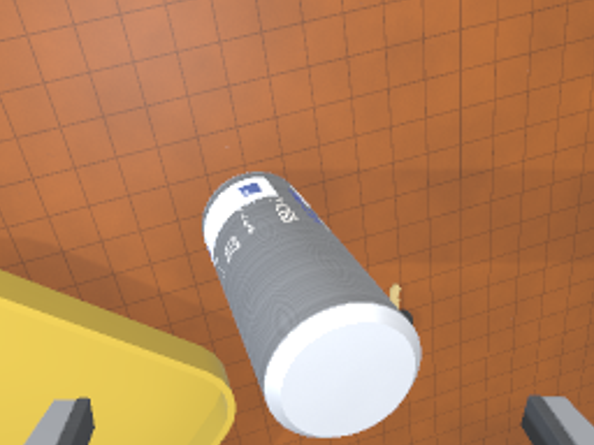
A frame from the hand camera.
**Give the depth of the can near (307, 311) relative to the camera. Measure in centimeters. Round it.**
~17 centimeters

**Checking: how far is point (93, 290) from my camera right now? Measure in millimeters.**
~284 millimeters

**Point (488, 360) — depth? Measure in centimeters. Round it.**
~39 centimeters

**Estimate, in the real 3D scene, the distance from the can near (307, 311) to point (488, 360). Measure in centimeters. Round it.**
~26 centimeters

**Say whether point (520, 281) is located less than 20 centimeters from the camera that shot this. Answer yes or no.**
no

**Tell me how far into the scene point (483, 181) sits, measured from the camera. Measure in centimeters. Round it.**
~33 centimeters

